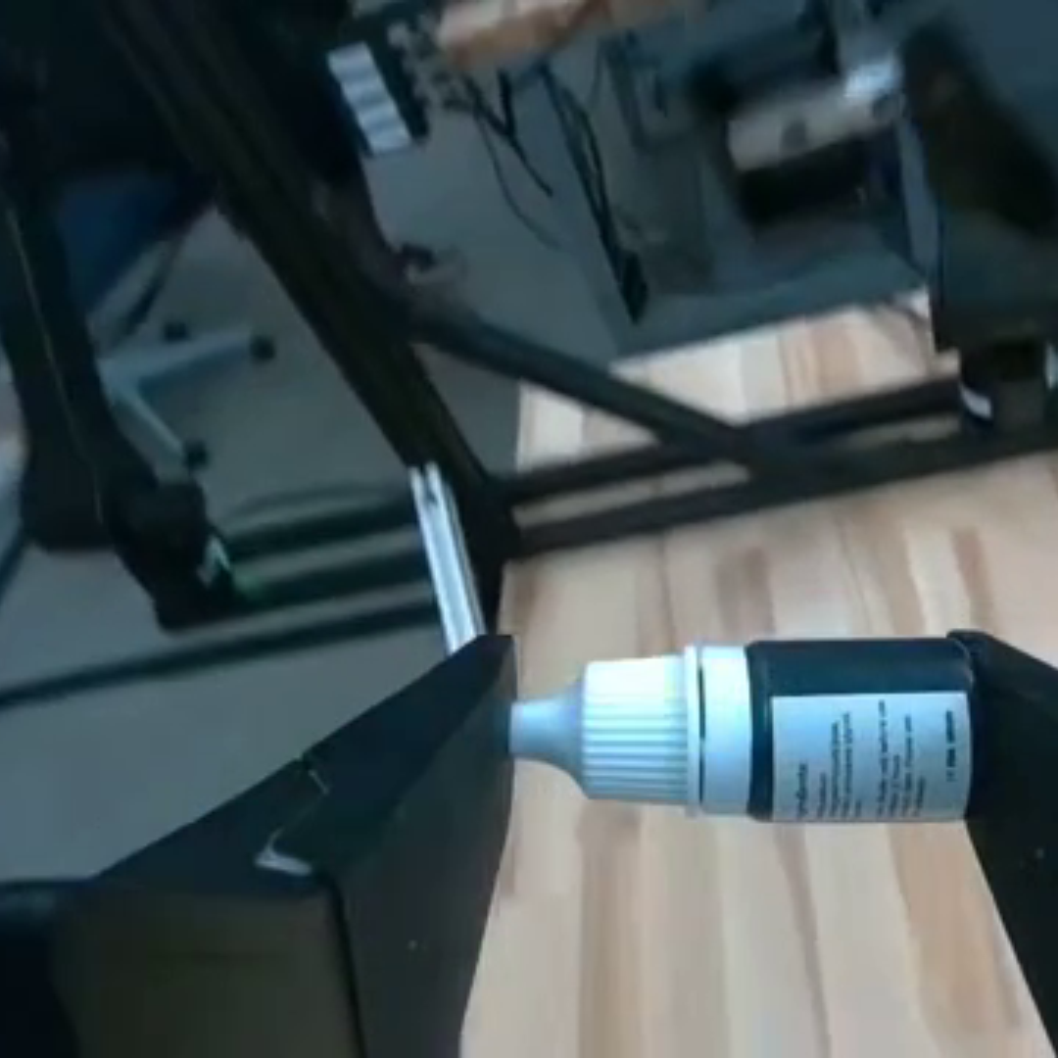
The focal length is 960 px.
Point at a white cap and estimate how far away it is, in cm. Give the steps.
Pixel: (648, 733)
Edge pixels: (631, 659), (631, 800)
Span in the image = 800 - 659 = 141 px
True span ~ 1.4 cm
Distance from the camera = focal length * true span / span in the image = 960 * 1.4 / 141 = 9.5 cm
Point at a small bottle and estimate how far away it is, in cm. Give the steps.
Pixel: (797, 730)
Edge pixels: (742, 648), (745, 812)
Span in the image = sqrt((745 - 742)**2 + (812 - 648)**2) = 164 px
True span ~ 1.6 cm
Distance from the camera = focal length * true span / span in the image = 960 * 1.6 / 164 = 9.4 cm
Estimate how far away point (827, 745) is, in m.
0.09
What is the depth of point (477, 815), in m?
0.09
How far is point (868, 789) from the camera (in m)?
0.09
